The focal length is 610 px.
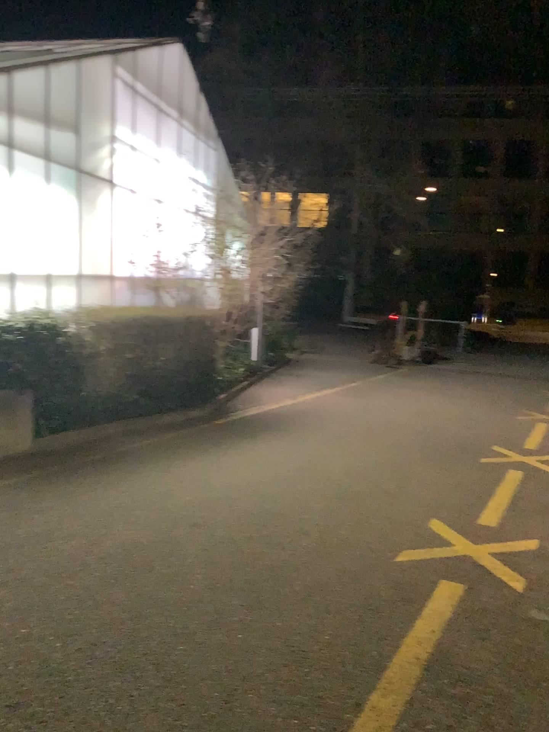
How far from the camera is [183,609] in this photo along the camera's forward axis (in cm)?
333

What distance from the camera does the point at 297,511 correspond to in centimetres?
484

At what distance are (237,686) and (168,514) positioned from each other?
2123mm

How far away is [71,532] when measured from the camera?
4.28 m

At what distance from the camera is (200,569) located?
12.6 ft

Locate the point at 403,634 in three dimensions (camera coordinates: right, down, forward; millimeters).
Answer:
(673, 1434, 3145)

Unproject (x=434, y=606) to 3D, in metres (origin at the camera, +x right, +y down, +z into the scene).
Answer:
(0.91, 1.41, 3.44)

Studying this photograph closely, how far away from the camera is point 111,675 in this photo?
273 cm

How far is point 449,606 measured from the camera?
3.45m

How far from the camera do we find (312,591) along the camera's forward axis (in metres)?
3.57

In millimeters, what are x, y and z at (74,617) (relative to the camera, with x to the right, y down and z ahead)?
(-1044, 1362, 3184)

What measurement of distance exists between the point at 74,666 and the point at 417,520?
277cm

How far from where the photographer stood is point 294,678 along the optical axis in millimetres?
2770

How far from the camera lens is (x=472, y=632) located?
3.20 m
